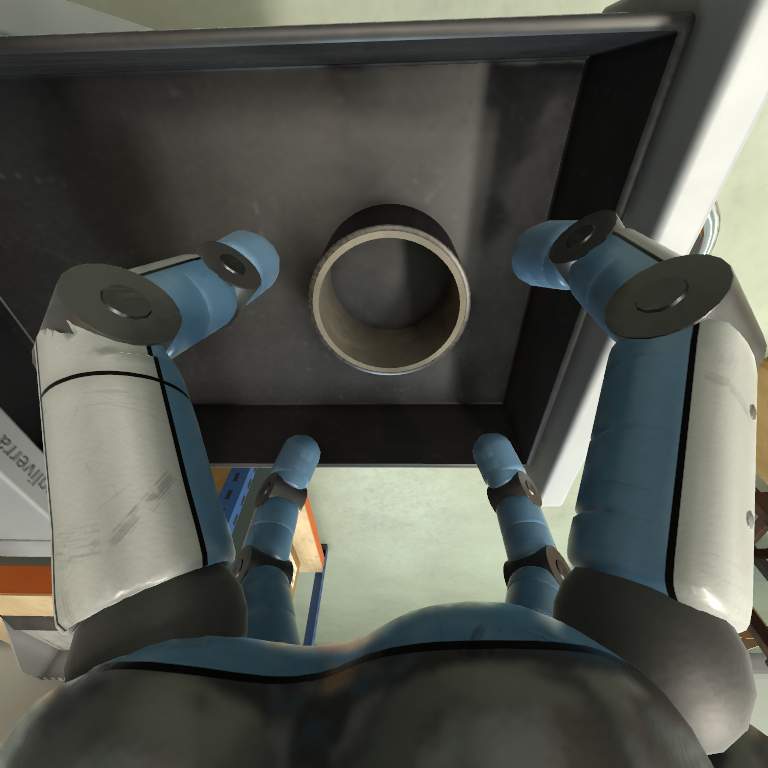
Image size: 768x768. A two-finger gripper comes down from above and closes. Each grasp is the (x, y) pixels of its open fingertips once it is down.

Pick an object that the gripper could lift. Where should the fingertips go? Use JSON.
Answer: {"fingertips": [[310, 274], [470, 269]]}

